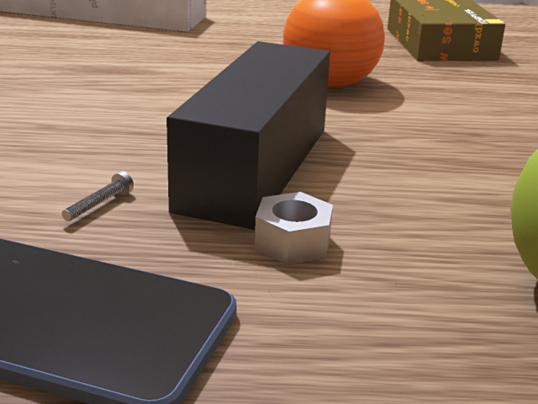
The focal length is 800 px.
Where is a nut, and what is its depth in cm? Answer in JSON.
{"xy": [291, 235], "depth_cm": 33.9}
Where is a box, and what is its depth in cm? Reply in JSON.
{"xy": [446, 29], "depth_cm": 59.3}
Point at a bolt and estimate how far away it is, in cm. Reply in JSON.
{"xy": [116, 187], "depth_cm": 38.9}
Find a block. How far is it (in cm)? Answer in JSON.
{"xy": [246, 133], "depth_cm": 35.0}
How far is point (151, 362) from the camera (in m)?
0.274
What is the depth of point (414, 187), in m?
0.417
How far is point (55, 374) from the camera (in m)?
0.266
